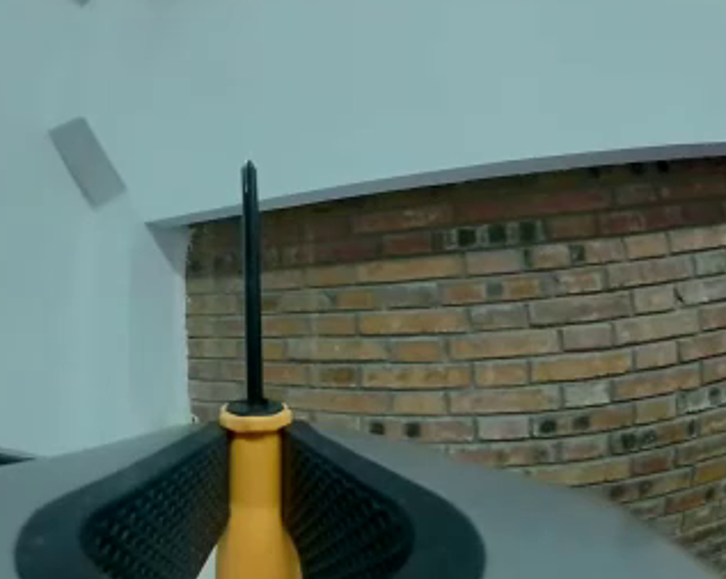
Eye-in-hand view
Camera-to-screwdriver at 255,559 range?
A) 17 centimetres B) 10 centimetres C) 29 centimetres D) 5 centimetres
B
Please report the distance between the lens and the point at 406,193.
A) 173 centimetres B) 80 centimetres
B
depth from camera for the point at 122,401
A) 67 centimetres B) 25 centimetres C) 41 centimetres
A
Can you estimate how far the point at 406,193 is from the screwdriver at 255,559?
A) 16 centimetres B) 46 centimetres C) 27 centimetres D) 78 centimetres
D
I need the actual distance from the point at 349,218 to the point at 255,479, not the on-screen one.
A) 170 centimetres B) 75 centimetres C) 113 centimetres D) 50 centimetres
B
